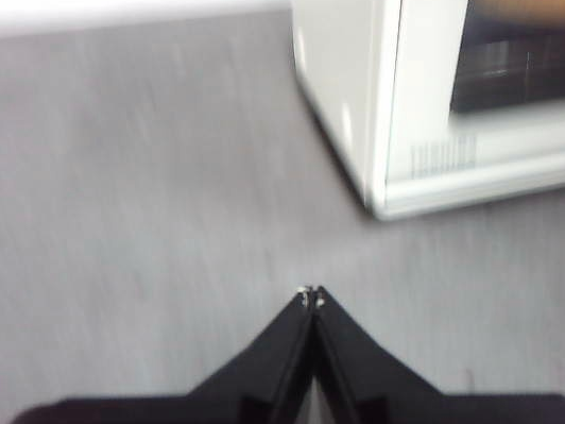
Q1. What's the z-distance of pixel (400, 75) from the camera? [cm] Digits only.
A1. 22.4

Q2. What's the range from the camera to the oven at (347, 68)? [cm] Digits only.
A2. 27.1

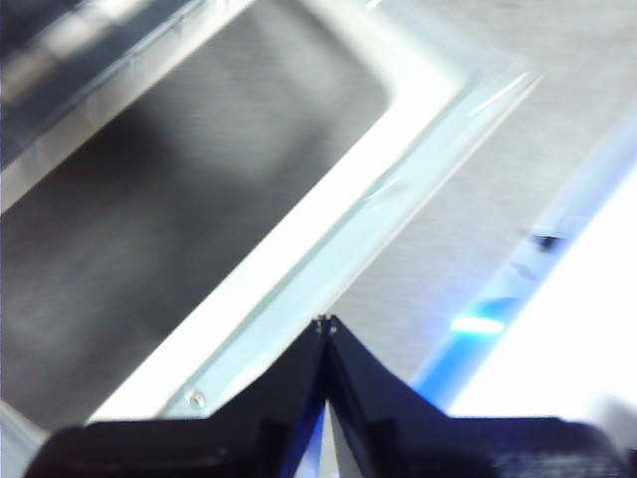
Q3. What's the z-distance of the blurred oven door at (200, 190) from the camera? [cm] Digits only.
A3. 26.1

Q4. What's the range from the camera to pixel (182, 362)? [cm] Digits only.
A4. 25.0

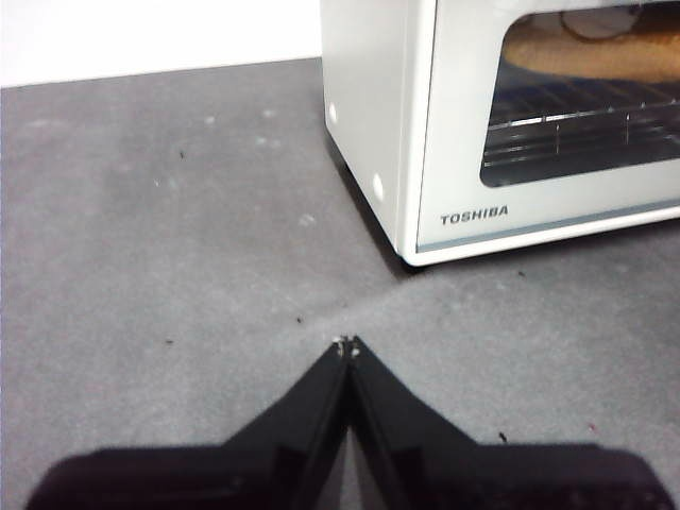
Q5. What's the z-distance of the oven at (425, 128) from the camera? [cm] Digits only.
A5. 22.3

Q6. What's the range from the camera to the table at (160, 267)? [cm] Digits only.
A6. 31.9

